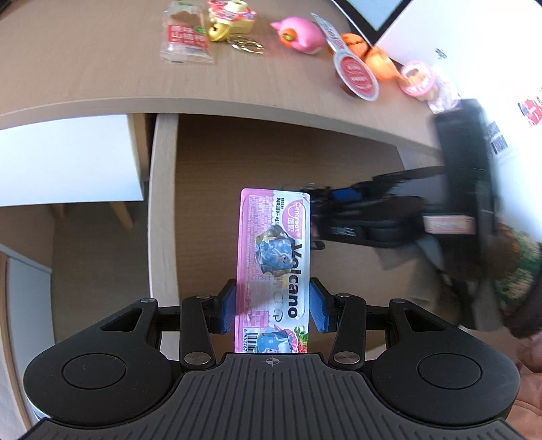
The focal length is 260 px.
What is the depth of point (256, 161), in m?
0.318
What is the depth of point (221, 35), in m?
0.192
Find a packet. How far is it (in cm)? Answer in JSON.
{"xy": [271, 310], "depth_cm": 13.0}
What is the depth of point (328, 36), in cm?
21.7
